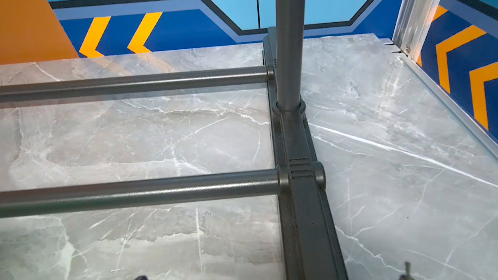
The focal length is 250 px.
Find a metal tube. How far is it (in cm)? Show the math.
Location: (293, 25)
Edge pixels: (276, 22), (303, 22)
Size in the image = 303 − 276 = 27 px
Physical size ≈ 2.1 cm
Depth = focal length × physical size / size in the image = 250 × 2.1 / 27 = 19.4 cm
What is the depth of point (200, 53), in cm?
41.5
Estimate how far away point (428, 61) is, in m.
0.43
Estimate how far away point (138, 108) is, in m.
0.31
